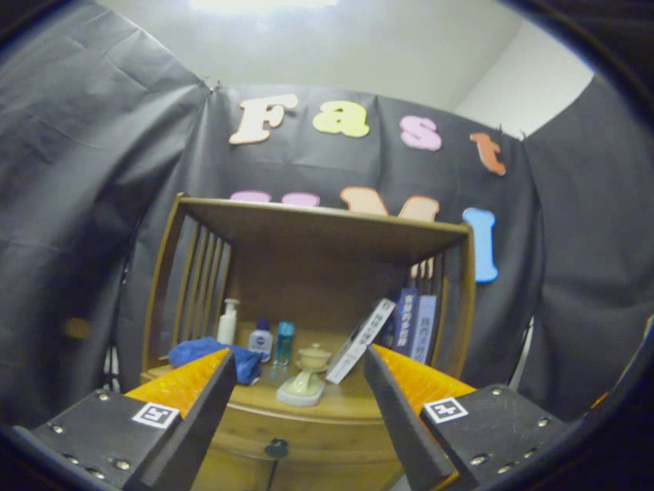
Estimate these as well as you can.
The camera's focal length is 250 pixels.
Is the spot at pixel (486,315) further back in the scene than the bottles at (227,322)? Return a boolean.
True

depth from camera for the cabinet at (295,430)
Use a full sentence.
The range from the camera to the cabinet at (295,430) is 11.3 inches.

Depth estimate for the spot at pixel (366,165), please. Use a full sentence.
The spot at pixel (366,165) appears at a camera distance of 34.9 inches.

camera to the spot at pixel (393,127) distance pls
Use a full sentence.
The distance between the camera and the spot at pixel (393,127) comes out to 38.6 inches.

